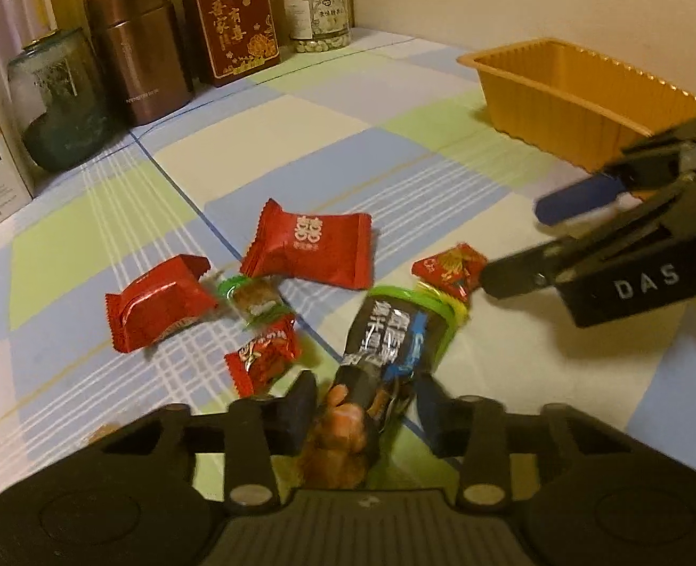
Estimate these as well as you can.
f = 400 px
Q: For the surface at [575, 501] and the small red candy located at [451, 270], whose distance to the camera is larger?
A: the small red candy located at [451, 270]
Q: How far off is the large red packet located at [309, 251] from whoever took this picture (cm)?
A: 20.5cm
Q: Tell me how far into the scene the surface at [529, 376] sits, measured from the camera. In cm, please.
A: 16.6cm
